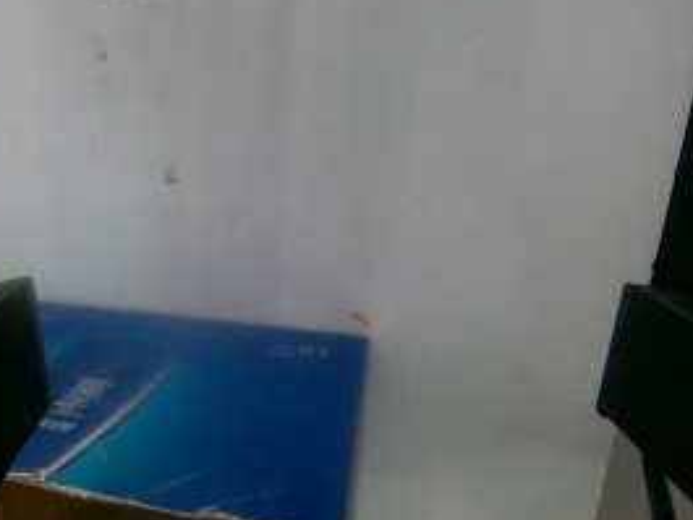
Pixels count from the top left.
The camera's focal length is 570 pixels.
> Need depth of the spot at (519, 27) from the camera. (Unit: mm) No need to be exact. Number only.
283
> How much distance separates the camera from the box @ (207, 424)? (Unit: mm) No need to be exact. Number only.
234
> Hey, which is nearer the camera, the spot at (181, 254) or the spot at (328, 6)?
spot at (328, 6)
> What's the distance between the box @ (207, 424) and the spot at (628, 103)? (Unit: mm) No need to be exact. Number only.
244
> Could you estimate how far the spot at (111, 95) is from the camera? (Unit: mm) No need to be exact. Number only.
306
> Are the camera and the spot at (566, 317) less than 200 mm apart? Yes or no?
No.
